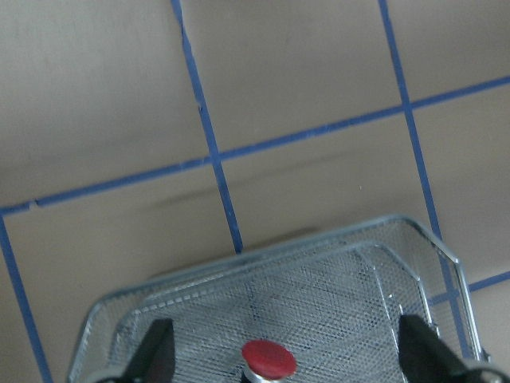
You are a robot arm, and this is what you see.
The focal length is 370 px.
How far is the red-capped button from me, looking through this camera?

31.3 cm

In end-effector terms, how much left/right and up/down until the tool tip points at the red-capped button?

Left: 0.3 cm, down: 10.0 cm

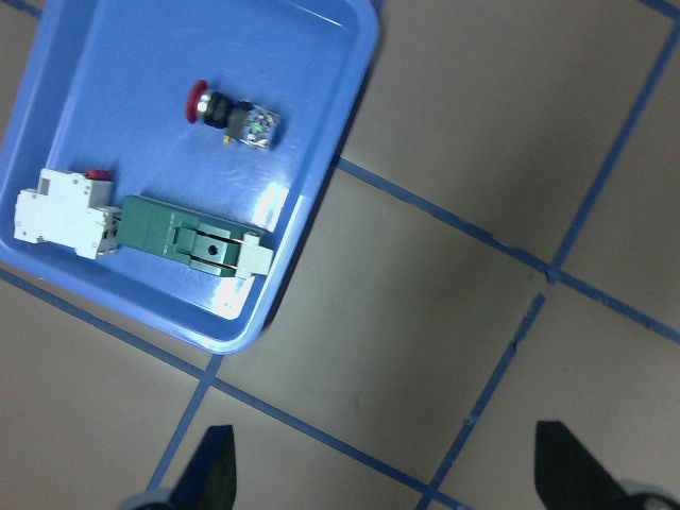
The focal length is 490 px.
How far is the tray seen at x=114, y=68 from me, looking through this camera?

44.1 cm

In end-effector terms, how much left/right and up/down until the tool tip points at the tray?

Left: 22.0 cm, up: 19.3 cm

